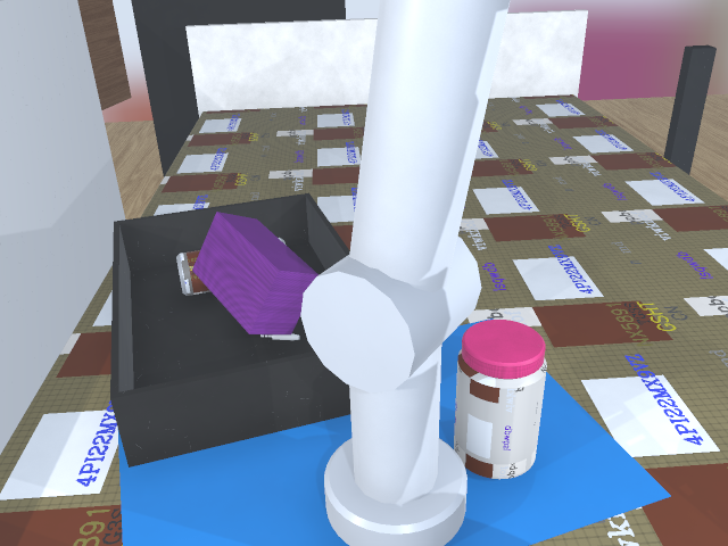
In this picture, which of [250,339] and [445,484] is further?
[250,339]

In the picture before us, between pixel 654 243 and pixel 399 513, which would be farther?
pixel 654 243

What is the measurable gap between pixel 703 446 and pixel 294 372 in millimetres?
361

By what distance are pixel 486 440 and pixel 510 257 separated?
0.416 m

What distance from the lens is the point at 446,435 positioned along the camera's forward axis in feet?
1.950

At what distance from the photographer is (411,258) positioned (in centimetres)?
38.1

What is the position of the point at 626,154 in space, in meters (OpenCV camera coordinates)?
(0.498, -0.226, 1.256)

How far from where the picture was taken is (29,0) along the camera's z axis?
126.5 cm

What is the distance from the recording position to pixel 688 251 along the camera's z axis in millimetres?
895

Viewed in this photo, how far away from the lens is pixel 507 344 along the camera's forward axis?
1.675 ft

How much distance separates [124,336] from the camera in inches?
26.16

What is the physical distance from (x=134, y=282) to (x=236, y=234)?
0.731ft

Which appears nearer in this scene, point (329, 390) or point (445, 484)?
point (445, 484)

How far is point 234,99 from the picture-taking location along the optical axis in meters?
1.624

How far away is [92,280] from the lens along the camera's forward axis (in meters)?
1.513

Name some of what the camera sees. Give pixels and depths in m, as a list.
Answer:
- jar (499, 398): 0.500 m
- box (254, 274): 0.686 m

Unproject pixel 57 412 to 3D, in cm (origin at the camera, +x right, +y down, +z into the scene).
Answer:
(-29.6, 13.5, 63.9)

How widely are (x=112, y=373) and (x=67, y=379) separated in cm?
15.3
